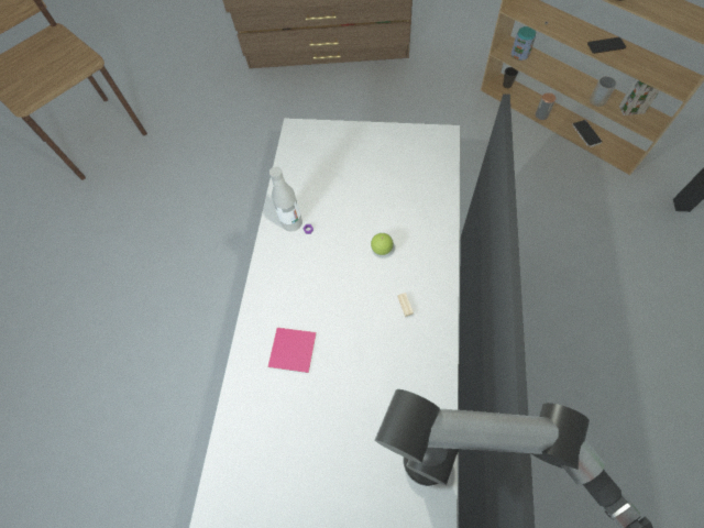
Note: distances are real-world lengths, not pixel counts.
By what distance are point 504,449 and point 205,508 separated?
0.66 metres

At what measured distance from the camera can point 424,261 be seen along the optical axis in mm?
1241

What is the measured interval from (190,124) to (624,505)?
7.983 ft

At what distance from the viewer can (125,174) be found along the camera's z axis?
92.08 inches

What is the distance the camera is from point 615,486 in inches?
29.21

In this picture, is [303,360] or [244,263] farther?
[244,263]

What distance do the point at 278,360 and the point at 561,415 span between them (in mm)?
641

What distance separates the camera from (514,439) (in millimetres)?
728

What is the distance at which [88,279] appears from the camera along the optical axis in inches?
81.77

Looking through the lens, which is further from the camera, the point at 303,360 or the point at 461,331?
the point at 461,331

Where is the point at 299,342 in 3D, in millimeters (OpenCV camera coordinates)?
(-129, 195, 1152)

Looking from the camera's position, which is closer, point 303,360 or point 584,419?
point 584,419

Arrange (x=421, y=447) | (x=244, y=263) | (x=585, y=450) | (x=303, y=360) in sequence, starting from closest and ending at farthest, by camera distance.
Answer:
(x=421, y=447)
(x=585, y=450)
(x=303, y=360)
(x=244, y=263)

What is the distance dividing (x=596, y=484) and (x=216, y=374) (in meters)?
1.45

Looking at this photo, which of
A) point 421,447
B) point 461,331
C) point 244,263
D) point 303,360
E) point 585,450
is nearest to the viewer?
point 421,447

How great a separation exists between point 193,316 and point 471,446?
1.52 metres

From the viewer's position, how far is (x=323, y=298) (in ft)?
3.97

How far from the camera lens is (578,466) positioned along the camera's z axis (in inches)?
29.23

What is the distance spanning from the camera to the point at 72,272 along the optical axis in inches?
82.68

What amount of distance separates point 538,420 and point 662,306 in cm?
146.2

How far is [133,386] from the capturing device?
72.69 inches

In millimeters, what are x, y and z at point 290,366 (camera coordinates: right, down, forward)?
(-148, 249, 1126)

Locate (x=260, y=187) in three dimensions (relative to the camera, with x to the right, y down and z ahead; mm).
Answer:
(-445, -370, 2253)
